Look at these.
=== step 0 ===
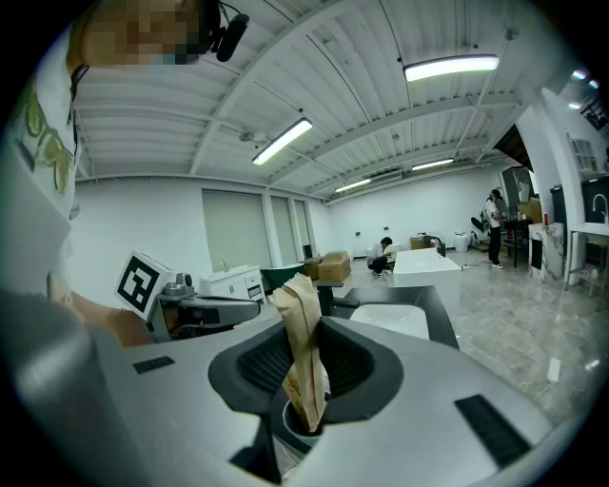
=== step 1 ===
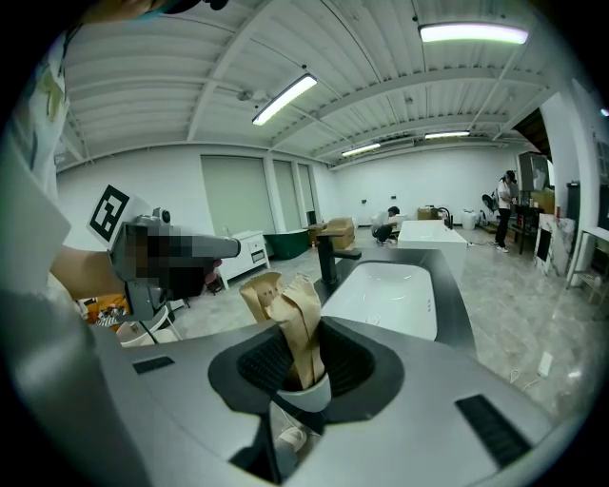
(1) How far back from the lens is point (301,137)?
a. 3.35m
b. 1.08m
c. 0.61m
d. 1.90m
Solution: a. 3.35m
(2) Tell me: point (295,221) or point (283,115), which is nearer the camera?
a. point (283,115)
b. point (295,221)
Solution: a. point (283,115)
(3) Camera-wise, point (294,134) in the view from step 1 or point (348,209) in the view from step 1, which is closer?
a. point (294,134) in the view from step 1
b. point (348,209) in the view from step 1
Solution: a. point (294,134) in the view from step 1
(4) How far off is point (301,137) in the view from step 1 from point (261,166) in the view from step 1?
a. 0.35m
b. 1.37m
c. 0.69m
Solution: b. 1.37m
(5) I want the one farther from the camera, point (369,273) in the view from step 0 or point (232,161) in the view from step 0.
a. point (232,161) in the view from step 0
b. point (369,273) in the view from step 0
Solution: b. point (369,273) in the view from step 0
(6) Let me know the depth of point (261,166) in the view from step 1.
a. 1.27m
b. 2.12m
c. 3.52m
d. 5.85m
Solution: c. 3.52m
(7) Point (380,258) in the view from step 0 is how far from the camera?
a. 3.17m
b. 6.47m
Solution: a. 3.17m
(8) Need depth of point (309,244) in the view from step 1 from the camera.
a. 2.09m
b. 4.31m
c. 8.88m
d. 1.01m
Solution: b. 4.31m
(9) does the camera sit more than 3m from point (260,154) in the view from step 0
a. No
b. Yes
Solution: a. No
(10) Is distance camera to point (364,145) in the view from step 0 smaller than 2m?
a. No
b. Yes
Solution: a. No
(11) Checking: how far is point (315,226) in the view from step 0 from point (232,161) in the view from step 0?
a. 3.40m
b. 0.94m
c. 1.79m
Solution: a. 3.40m
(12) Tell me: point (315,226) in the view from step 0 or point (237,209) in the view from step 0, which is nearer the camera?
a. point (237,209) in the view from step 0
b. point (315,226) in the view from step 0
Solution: a. point (237,209) in the view from step 0
